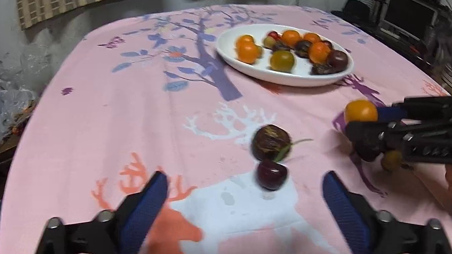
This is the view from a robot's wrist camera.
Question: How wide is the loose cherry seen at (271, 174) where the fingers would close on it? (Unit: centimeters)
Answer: Maybe 2.8 centimeters.

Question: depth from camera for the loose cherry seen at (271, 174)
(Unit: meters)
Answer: That's 0.168 meters.

